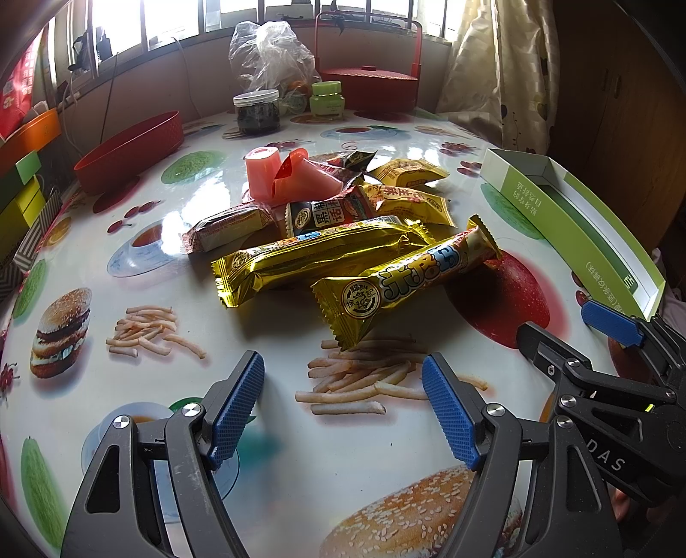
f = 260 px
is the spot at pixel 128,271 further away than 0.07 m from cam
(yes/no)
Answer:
yes
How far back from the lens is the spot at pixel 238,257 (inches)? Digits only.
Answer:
5.5
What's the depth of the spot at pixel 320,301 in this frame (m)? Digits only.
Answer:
0.129
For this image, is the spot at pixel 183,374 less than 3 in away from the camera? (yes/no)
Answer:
no
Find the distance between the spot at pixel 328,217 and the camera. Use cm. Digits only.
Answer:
16.0
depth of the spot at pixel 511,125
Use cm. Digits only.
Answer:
50.6
